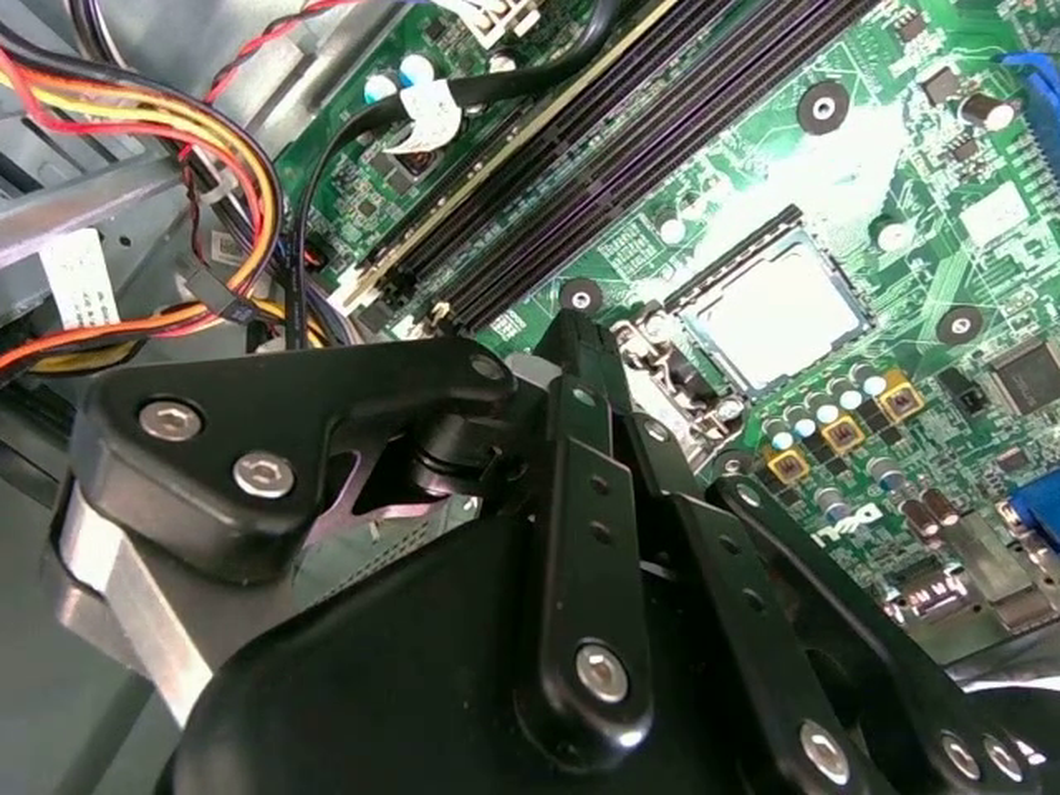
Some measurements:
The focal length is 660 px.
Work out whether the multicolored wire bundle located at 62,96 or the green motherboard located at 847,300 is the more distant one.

The green motherboard

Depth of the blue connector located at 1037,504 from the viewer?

202 millimetres

